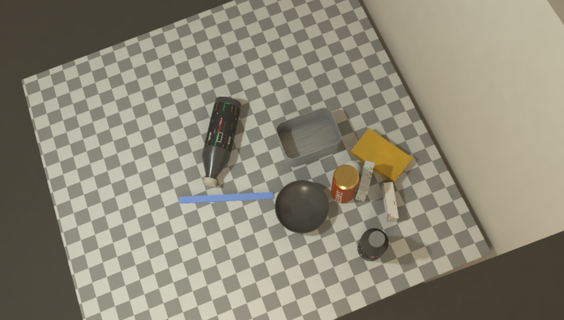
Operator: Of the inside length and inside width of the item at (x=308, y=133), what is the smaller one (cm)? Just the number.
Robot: 9.0
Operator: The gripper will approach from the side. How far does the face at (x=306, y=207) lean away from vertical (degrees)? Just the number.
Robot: 90
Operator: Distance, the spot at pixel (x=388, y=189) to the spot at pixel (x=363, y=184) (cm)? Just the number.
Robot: 7.8
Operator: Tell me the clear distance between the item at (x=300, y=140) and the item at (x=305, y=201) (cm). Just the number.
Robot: 4.2
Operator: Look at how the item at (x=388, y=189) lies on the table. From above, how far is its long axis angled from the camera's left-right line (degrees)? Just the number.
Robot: 84
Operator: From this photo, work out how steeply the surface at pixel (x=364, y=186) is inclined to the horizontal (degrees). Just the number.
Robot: 0
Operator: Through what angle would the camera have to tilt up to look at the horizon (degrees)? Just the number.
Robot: 72
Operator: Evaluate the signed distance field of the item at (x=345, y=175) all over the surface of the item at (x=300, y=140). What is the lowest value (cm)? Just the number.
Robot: 6.8
